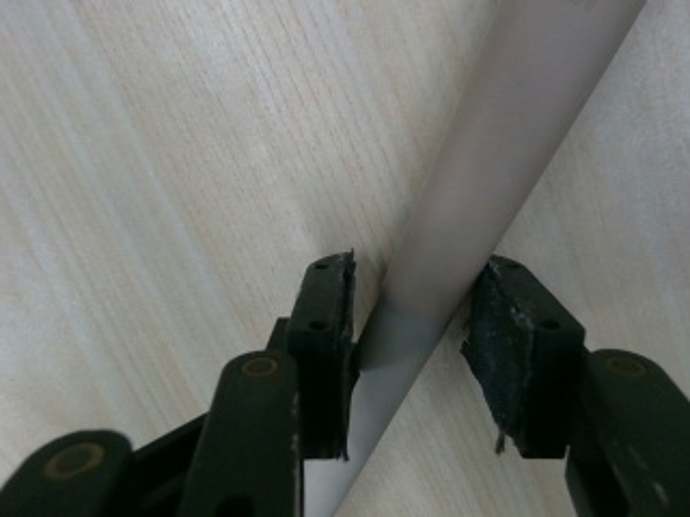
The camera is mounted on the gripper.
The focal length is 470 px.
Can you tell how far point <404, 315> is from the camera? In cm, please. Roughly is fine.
Measured from the camera, point <404, 315> is 9 centimetres away.

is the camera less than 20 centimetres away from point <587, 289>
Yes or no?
Yes

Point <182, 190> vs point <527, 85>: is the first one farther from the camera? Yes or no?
Yes

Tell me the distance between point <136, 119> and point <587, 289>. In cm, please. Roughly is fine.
Measured in 3D, the distance from point <136, 119> to point <587, 289> is 12 centimetres.

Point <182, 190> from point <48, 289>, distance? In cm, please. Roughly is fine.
The real-world distance between point <182, 190> and point <48, 289> is approximately 5 centimetres.

